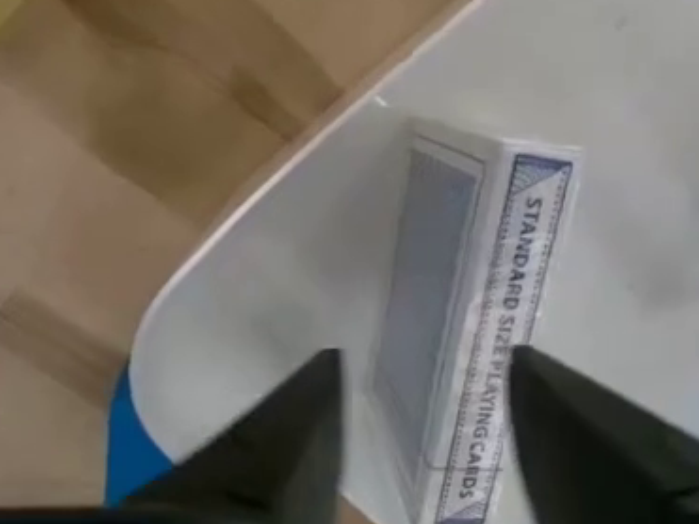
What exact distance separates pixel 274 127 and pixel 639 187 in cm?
12.0

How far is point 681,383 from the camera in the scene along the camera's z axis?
225 mm

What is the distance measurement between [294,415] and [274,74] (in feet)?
0.393

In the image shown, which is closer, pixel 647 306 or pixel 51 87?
pixel 51 87

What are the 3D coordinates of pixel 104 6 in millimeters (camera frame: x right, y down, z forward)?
(-63, -66, 162)

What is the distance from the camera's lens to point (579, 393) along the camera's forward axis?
8.3 centimetres

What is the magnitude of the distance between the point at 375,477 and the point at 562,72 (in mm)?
148

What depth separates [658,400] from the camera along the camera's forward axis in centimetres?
22.6

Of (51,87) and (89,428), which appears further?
(89,428)

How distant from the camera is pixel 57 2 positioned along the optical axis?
161 mm

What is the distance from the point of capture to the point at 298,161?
180 millimetres

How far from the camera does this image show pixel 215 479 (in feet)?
0.206

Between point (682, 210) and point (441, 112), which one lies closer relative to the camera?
point (441, 112)

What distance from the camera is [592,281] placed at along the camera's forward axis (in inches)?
8.11

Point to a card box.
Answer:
(462, 327)

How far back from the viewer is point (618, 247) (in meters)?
0.204

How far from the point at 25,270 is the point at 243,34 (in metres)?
0.090

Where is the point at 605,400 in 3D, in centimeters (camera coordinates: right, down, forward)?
(3.4, 1.9, 8.0)
